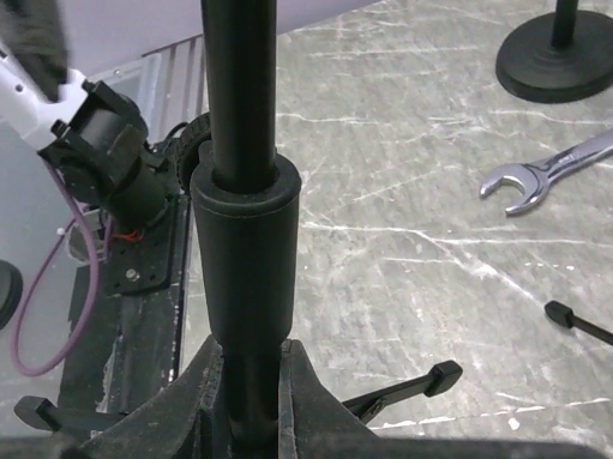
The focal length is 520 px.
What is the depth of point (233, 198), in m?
0.09
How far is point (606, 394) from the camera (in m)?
0.34
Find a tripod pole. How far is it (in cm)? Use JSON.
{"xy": [245, 237], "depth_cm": 8.8}
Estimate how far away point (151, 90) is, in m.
0.68
